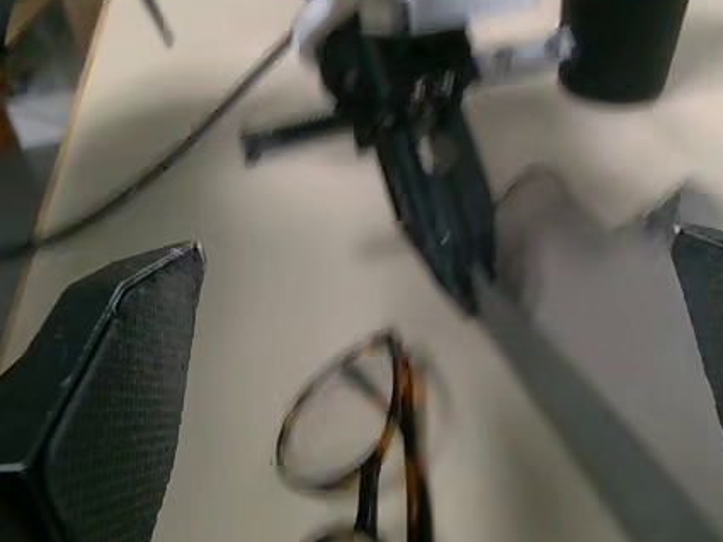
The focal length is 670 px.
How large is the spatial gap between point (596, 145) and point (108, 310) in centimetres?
31.6

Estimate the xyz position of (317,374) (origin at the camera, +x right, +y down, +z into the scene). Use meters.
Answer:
(-0.015, 0.036, 0.242)

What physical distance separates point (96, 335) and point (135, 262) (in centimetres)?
1.8

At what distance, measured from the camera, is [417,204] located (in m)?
0.23

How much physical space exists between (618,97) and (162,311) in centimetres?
34.2

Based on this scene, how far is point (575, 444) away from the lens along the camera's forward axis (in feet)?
0.70

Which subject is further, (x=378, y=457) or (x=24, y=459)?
(x=378, y=457)

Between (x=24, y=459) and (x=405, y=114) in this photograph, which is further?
(x=405, y=114)

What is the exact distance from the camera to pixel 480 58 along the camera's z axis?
0.759ft

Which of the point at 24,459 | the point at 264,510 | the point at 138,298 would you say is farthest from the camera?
the point at 264,510

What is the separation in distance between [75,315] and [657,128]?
0.34 meters

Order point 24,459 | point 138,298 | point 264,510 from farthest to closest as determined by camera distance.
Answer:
1. point 264,510
2. point 138,298
3. point 24,459

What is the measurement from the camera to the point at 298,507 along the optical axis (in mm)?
207

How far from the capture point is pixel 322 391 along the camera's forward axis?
0.24m

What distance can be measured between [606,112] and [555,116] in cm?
2.9

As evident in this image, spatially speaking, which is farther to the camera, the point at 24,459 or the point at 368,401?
the point at 368,401

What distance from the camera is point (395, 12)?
185mm

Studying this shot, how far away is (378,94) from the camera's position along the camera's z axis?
22.3cm

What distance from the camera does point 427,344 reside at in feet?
0.81

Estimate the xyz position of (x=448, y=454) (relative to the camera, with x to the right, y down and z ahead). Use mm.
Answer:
(27, 57, 215)

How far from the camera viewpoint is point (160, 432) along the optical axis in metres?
0.08

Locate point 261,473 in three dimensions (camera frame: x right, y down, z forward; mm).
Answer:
(-31, 63, 217)
